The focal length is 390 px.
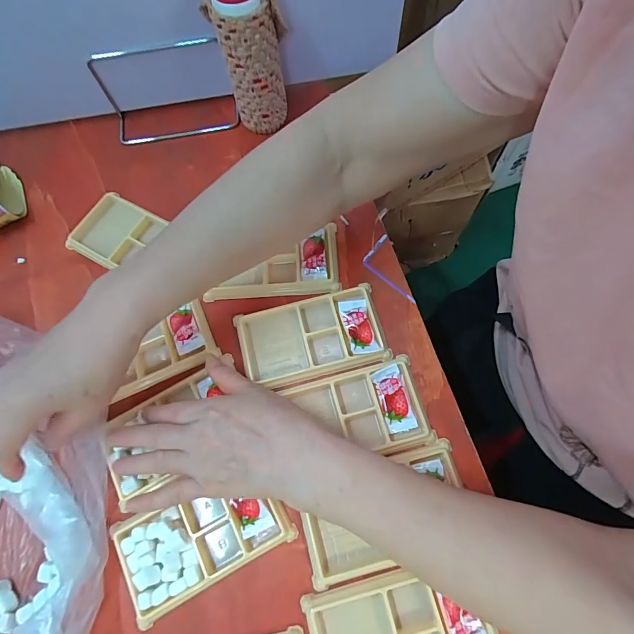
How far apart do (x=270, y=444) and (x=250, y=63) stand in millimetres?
361

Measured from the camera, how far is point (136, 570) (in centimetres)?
30.6

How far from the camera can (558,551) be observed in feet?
0.713

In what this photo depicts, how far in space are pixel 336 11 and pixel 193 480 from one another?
25.05 inches

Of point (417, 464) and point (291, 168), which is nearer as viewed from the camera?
point (291, 168)

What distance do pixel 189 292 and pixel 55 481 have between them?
0.660 feet

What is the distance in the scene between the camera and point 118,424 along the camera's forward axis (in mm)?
341

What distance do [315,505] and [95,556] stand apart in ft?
0.613

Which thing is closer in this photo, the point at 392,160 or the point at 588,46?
the point at 588,46

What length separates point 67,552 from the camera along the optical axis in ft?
0.936

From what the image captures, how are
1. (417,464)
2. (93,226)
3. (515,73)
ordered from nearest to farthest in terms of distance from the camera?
1. (515,73)
2. (417,464)
3. (93,226)

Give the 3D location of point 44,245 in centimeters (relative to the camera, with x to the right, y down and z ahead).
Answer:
(-30.3, -8.0, 42.8)

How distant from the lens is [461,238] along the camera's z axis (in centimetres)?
113.4

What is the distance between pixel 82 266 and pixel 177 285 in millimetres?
207

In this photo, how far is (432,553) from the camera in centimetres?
23.1

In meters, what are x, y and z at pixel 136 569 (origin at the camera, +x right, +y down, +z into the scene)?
(-0.144, 0.201, 0.306)

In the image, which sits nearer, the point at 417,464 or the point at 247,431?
the point at 247,431

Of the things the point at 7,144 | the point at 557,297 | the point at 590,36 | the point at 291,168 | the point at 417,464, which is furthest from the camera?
the point at 7,144

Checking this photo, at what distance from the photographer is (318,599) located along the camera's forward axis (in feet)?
0.975

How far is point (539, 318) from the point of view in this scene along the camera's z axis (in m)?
0.280

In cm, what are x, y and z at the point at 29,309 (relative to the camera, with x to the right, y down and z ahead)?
(-30.1, -0.8, 40.3)

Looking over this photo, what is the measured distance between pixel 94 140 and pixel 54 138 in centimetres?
5.6

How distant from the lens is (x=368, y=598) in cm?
29.3
